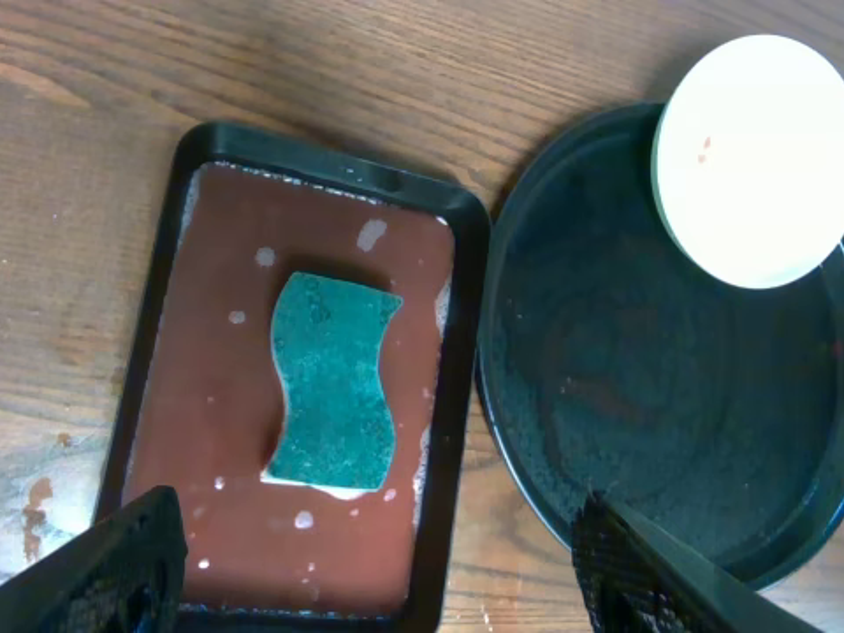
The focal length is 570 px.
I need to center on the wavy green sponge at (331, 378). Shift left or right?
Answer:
left
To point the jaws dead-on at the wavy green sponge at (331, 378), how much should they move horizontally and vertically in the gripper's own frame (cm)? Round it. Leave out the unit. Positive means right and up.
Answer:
[-3, -10]
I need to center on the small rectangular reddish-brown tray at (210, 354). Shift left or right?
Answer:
left
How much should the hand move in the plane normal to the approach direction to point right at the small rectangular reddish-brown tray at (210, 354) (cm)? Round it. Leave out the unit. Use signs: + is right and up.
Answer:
[-10, -9]
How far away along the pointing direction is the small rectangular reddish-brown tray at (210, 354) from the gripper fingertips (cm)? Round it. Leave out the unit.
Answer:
22
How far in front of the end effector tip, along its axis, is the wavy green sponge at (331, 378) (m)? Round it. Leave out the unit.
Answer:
0.20
